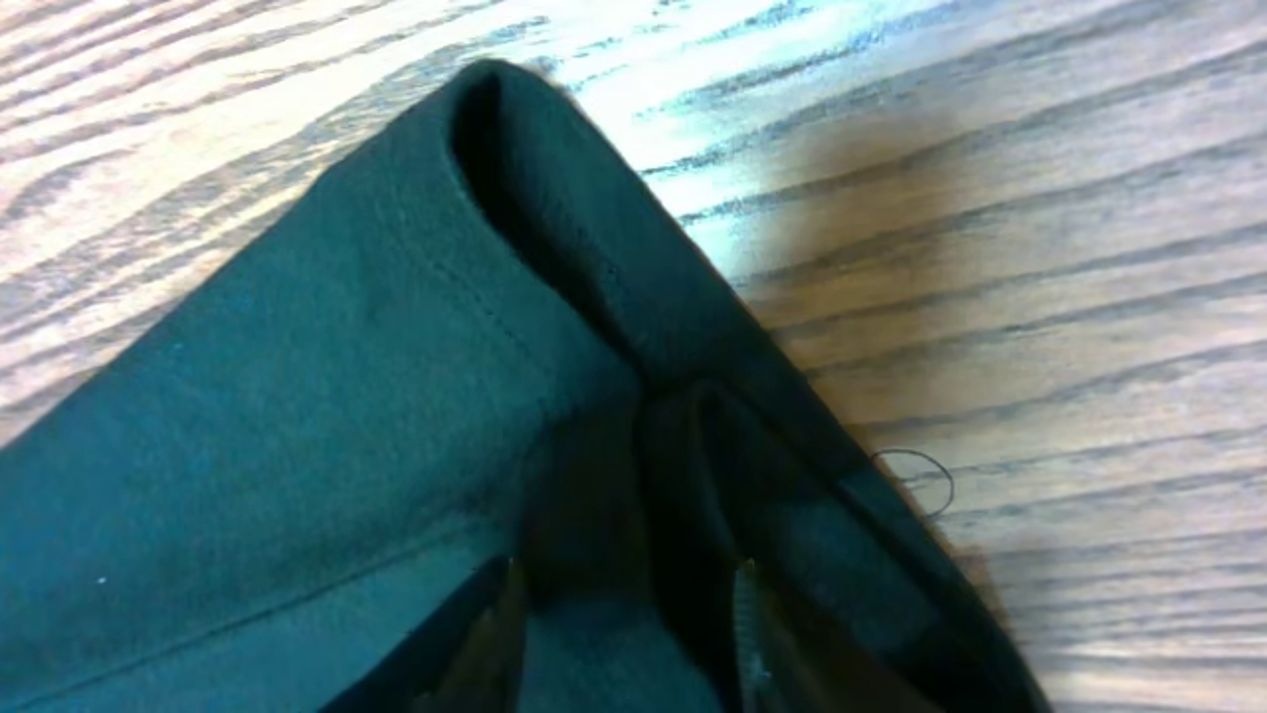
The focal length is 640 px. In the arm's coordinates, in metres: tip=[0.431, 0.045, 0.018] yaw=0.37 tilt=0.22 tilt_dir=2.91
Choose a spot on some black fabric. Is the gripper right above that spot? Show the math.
Black fabric: pixel (468, 379)
Spot straight below the gripper: (644, 528)
Gap right in the image ≈ -0.032 m
Gap up in the image ≈ 0.023 m
Image right, in the arm's axes = (cos(yaw), sin(yaw)) = (cos(0.37), sin(0.37)) = (0.932, 0.362)
Image up, in the arm's axes = (-sin(yaw), cos(yaw)) = (-0.362, 0.932)
Move = gap right * image right + gap up * image up = -0.032 * (0.932, 0.362) + 0.023 * (-0.362, 0.932) = (-0.038, 0.010) m
Target = tip + move = (0.431, 0.045) + (-0.038, 0.010) = (0.393, 0.055) m
Distance to move = sqrt((-0.038)^2 + 0.010^2) = 0.039 m
Lined up (within 0.02 m)? 0.039 >= 0.02, so no
